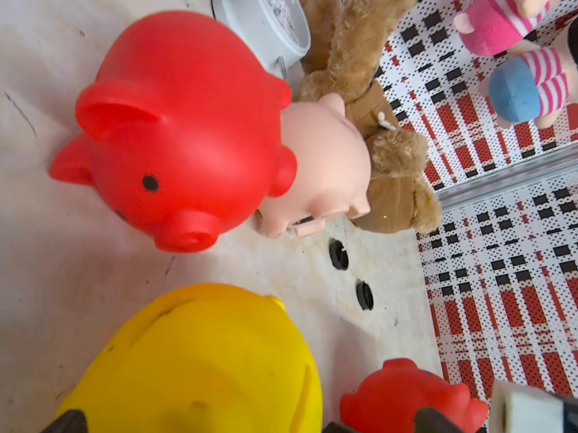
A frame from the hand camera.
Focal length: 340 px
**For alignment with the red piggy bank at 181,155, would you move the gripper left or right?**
left

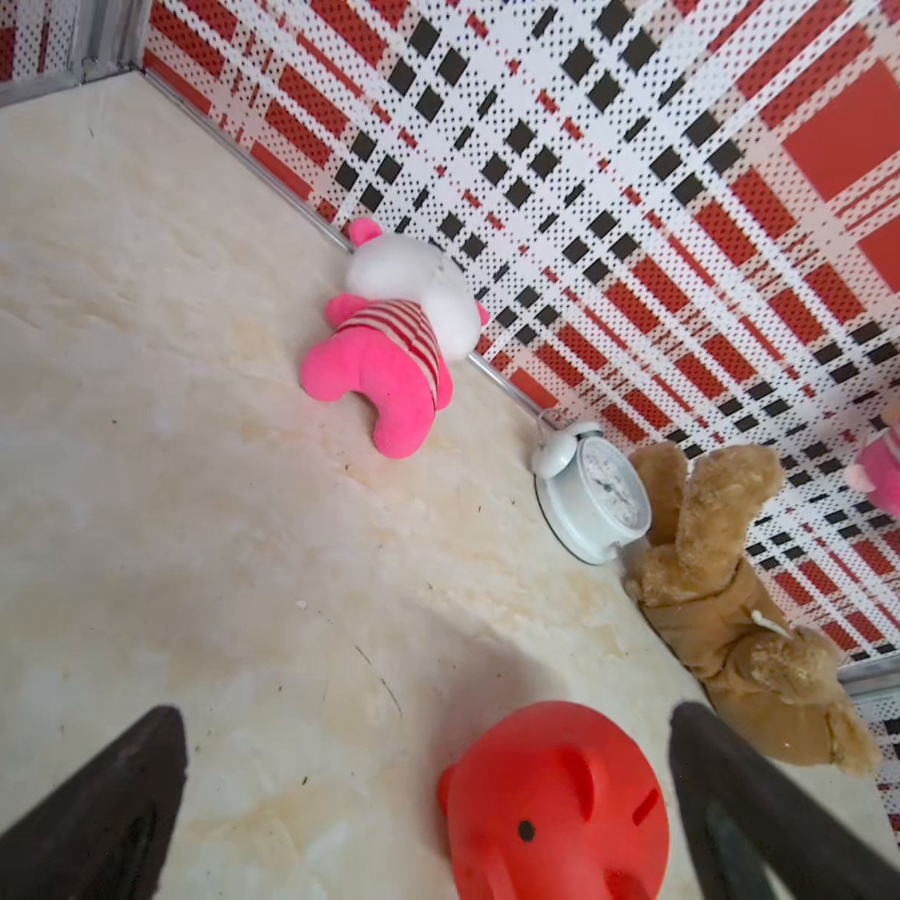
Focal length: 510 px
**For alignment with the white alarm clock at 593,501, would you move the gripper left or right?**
right

